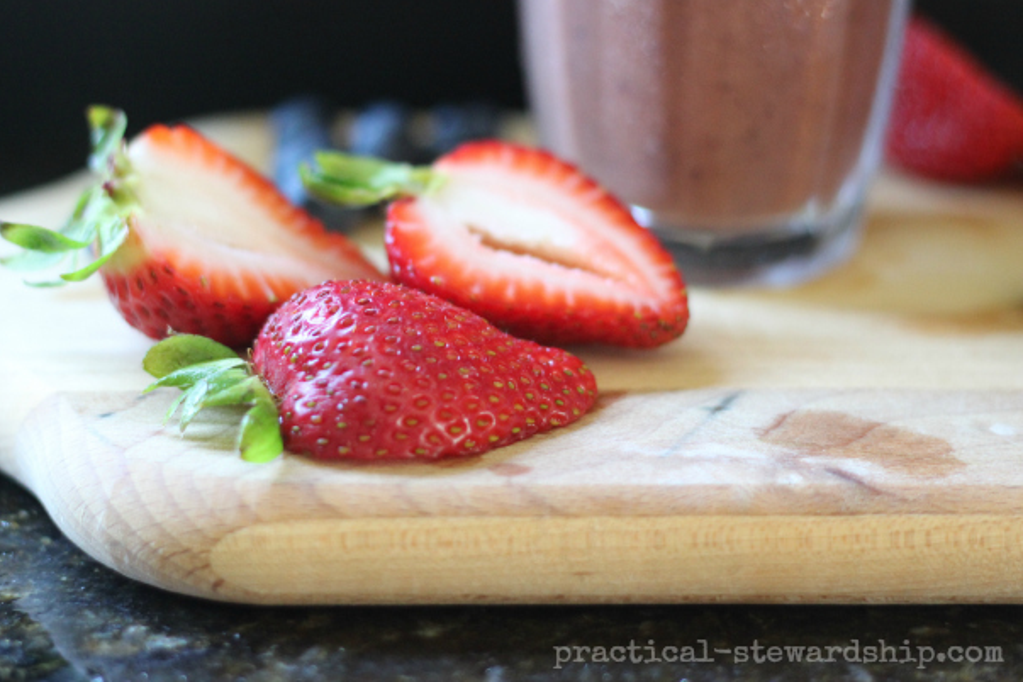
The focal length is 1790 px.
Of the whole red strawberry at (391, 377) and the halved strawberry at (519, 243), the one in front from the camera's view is the whole red strawberry.
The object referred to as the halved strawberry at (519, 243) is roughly 5.1 centimeters long.
